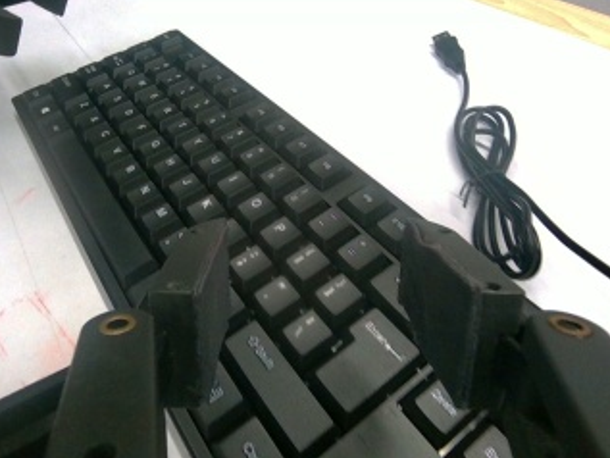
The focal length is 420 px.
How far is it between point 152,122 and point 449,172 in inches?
6.69

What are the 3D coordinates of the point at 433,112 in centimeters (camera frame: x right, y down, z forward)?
(8.0, -7.3, 26.6)

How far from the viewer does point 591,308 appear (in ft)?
0.58

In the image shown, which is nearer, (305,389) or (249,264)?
(305,389)

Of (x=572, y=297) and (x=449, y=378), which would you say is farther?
(x=572, y=297)

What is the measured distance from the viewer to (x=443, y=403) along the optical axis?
13.4cm

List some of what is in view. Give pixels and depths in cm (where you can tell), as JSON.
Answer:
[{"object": "coiled cable", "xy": [493, 191]}, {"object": "keys", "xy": [214, 160], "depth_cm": 20.9}]

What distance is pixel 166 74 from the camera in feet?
0.87

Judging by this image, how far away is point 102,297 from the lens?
184 mm

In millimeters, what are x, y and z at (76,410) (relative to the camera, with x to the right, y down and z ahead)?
(-29, 23, 51)

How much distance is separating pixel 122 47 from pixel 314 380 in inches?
12.37

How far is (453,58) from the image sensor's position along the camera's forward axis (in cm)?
29.3

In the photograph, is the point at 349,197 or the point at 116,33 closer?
the point at 349,197

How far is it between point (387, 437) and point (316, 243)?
78mm

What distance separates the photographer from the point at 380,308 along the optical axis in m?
0.16

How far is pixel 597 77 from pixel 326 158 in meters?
0.21

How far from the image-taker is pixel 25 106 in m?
0.26

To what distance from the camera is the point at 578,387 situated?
5.7cm
